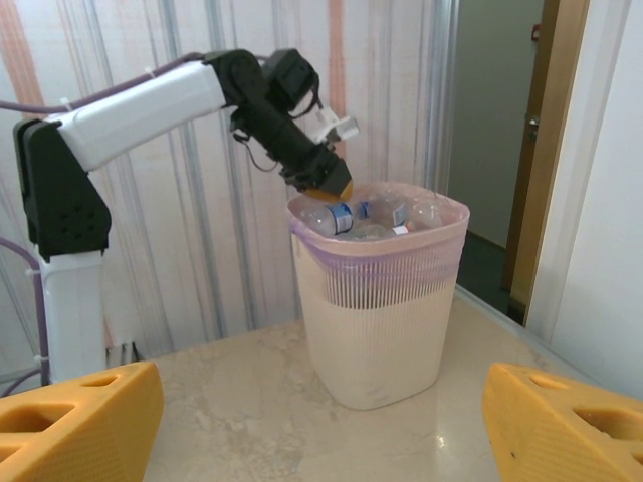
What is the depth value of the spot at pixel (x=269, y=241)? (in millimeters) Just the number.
853

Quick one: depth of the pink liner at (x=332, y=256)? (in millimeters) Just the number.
510

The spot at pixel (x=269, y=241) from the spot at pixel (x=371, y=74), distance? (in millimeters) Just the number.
405

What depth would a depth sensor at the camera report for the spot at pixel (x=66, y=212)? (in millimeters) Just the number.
379

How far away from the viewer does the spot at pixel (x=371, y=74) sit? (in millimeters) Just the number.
808

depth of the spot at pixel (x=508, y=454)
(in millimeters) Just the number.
83

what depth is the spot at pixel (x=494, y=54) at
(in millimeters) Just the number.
2486

